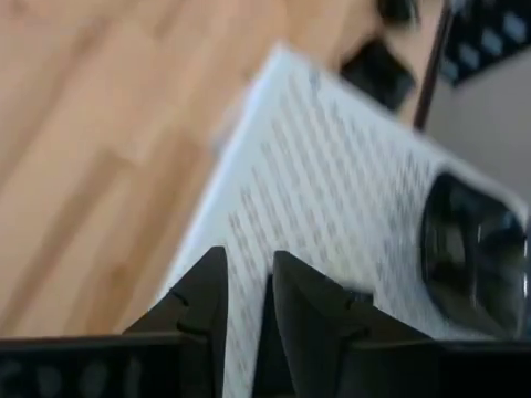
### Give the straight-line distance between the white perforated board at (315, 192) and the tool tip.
Something like 4.5 inches.

